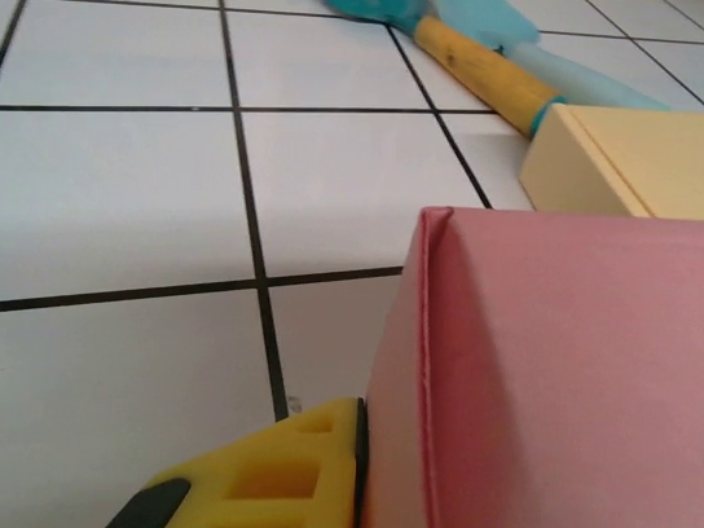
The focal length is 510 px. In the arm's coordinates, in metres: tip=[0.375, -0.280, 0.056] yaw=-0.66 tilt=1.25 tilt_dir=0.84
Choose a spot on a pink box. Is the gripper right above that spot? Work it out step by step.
Pink box: pixel (579, 387)
Going straight down, the gripper lands at: (381, 424)
Gap right in the image ≈ 0.019 m
Gap up in the image ≈ -0.008 m (as if seen from straight overhead; perspective puts the point's pixel above the landing spot)
Image right, in the arm's axes = (cos(yaw), sin(yaw)) = (cos(-0.66), sin(-0.66)) = (0.790, -0.613)
Image up, in the arm's axes = (-sin(yaw), cos(yaw)) = (0.613, 0.790)
Move = gap right × image right + gap up × image up = 0.019 × (0.790, -0.613) + (-0.008) × (0.613, 0.790) = (0.010, -0.018) m
New position = tip + move = (0.375, -0.280) + (0.010, -0.018) = (0.385, -0.298) m
Length of the move = √(0.010² + (-0.018)²) = 0.021 m
Lined up (within 0.02 m)? 0.021 ≥ 0.02, so no
